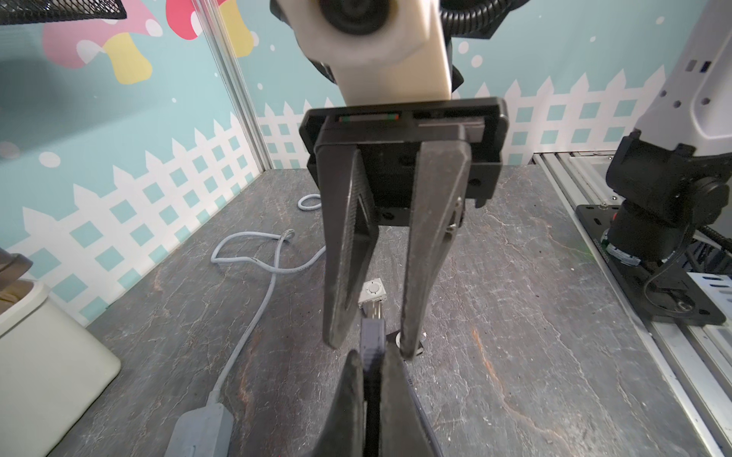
[request] From this vantage point, how far off is pixel (422, 167)?
A: 0.245 m B: 0.160 m C: 0.105 m
[reply] C
[request] From this vantage point, how far off is pixel (525, 352)?
A: 0.499 m B: 0.269 m
[reply] B
[request] From this vantage point, how far off is pixel (145, 20)?
A: 0.477 m B: 0.255 m
[reply] A
[request] From this vantage point, how far off is pixel (454, 296)?
A: 0.218 m B: 0.093 m C: 0.333 m D: 0.142 m
[reply] C
[request] From this vantage point, how far off is pixel (256, 368)?
A: 0.294 m B: 0.142 m C: 0.068 m
[reply] A
